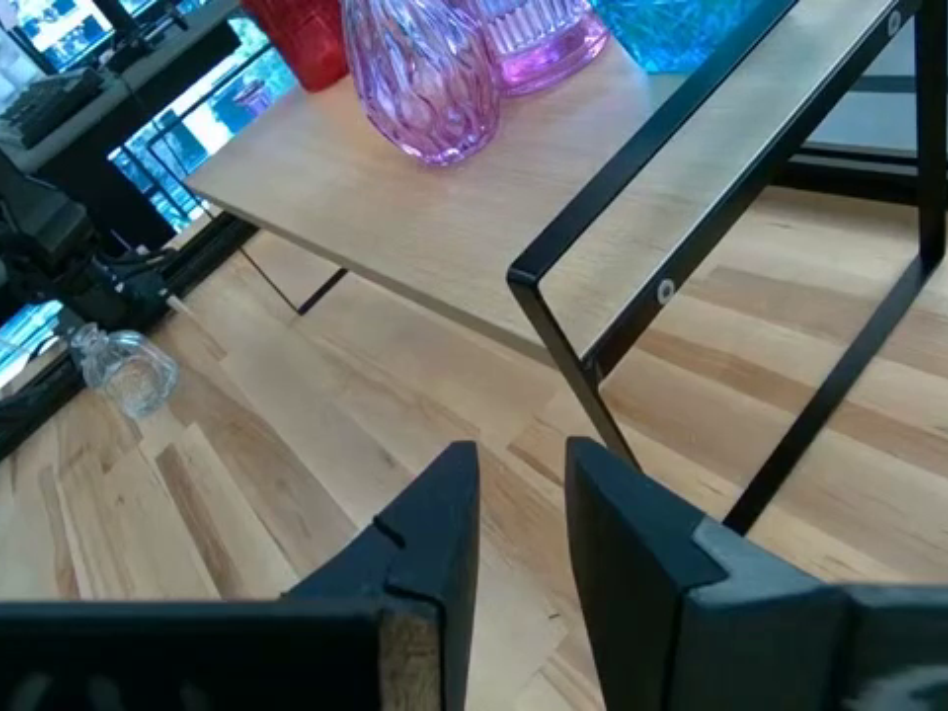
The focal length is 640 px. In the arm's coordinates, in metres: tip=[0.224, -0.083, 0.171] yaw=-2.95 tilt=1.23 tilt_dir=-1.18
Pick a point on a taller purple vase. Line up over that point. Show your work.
Taller purple vase: at (419, 56)
Spot straight below the gripper: below the picture
Offset right in the picture ~ -0.021 m
Offset up in the picture ~ 0.191 m
Picture right, in the arm's axes = (cos(yaw), sin(yaw)) = (cos(-2.95), sin(-2.95)) = (-0.982, -0.190)
Picture up, in the arm's axes = (-sin(yaw), cos(yaw)) = (0.190, -0.982)
Move = offset right * picture right + offset up * picture up = -0.021 * (-0.982, -0.190) + 0.191 * (0.190, -0.982) = (0.057, -0.184) m
New position = tip + move = (0.224, -0.083) + (0.057, -0.184) = (0.281, -0.267) m
Length of the move = sqrt(0.057**2 + (-0.184)**2) = 0.193 m
Lined up before the move (within 0.02 m)? 0.193 >= 0.02, so no
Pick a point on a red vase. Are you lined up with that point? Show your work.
Red vase: at (318, 70)
Spot straight below the gripper: below the picture
Offset right in the picture ~ -0.131 m
Offset up in the picture ~ 0.393 m
Picture right, in the arm's axes = (cos(yaw), sin(yaw)) = (cos(-2.95), sin(-2.95)) = (-0.982, -0.190)
Picture up, in the arm's axes = (-sin(yaw), cos(yaw)) = (0.190, -0.982)
Move = offset right * picture right + offset up * picture up = -0.131 * (-0.982, -0.190) + 0.393 * (0.190, -0.982) = (0.203, -0.361) m
New position = tip + move = (0.224, -0.083) + (0.203, -0.361) = (0.427, -0.444) m
Length of the move = sqrt(0.203**2 + (-0.361)**2) = 0.414 m
Lined up (within 0.02 m)? 0.414 >= 0.02, so no
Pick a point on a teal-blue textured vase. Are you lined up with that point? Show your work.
Teal-blue textured vase: at (670, 32)
Spot straight below the gripper: below the picture
Offset right in the picture ~ 0.064 m
Offset up in the picture ~ 0.179 m
Picture right, in the arm's axes = (cos(yaw), sin(yaw)) = (cos(-2.95), sin(-2.95)) = (-0.982, -0.190)
Picture up, in the arm's axes = (-sin(yaw), cos(yaw)) = (0.190, -0.982)
Move = offset right * picture right + offset up * picture up = 0.064 * (-0.982, -0.190) + 0.179 * (0.190, -0.982) = (-0.029, -0.188) m
New position = tip + move = (0.224, -0.083) + (-0.029, -0.188) = (0.195, -0.271) m
Length of the move = sqrt((-0.029)**2 + (-0.188)**2) = 0.190 m
Lined up (within 0.02 m)? 0.190 >= 0.02, so no
